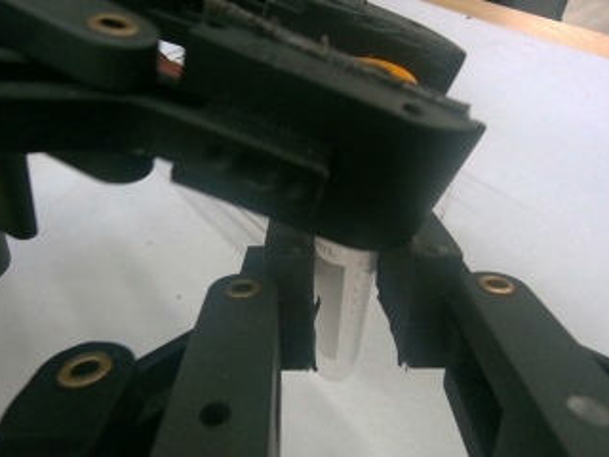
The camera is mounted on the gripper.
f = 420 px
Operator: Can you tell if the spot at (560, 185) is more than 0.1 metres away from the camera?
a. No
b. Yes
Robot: b.
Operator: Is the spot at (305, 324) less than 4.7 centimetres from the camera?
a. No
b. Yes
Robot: a.
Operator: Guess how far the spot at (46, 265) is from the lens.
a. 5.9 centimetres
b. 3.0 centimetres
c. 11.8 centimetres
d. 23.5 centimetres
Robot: d.
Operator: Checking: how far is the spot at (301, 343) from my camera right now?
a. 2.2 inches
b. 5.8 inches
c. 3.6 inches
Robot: c.
